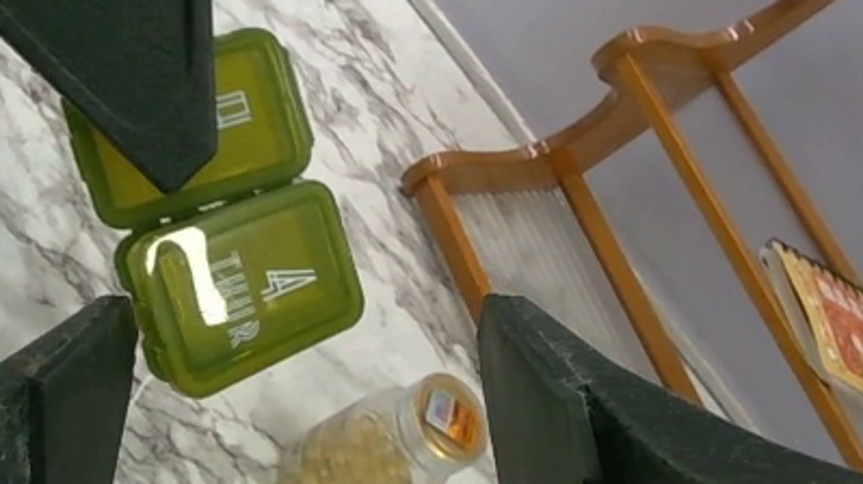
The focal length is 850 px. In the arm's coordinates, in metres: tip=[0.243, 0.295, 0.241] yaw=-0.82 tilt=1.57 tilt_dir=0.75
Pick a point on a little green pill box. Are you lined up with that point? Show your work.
Little green pill box: pixel (243, 286)
Spot straight below the gripper: (299, 315)
Offset right in the image ≈ -0.011 m
Offset up in the image ≈ 0.003 m
Image right, in the arm's axes = (cos(yaw), sin(yaw)) = (cos(-0.82), sin(-0.82)) = (0.682, -0.731)
Image up, in the arm's axes = (-sin(yaw), cos(yaw)) = (0.731, 0.682)
Move = offset right * image right + offset up * image up = -0.011 * (0.682, -0.731) + 0.003 * (0.731, 0.682) = (-0.005, 0.010) m
Goal = tip + move = (0.243, 0.295) + (-0.005, 0.010) = (0.238, 0.305) m
Distance to move = sqrt((-0.005)^2 + 0.010^2) = 0.011 m
Lined up (within 0.02 m)? 0.011 < 0.02, so yes
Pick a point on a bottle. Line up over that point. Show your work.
Bottle: pixel (381, 454)
Spot straight below the gripper: (299, 315)
Offset right in the image ≈ 0.137 m
Offset up in the image ≈ 0.061 m (measured in the arm's xy plane; from this camera angle, the point appears below the landing spot)
Image right, in the arm's axes = (cos(yaw), sin(yaw)) = (cos(-0.82), sin(-0.82)) = (0.682, -0.731)
Image up, in the arm's axes = (-sin(yaw), cos(yaw)) = (0.731, 0.682)
Move = offset right * image right + offset up * image up = 0.137 * (0.682, -0.731) + 0.061 * (0.731, 0.682) = (0.138, -0.059) m
Goal = tip + move = (0.243, 0.295) + (0.138, -0.059) = (0.381, 0.236) m
Distance to move = sqrt(0.138^2 + (-0.059)^2) = 0.150 m
Lined up to begin with (within 0.02 m)? 0.150 >= 0.02, so no
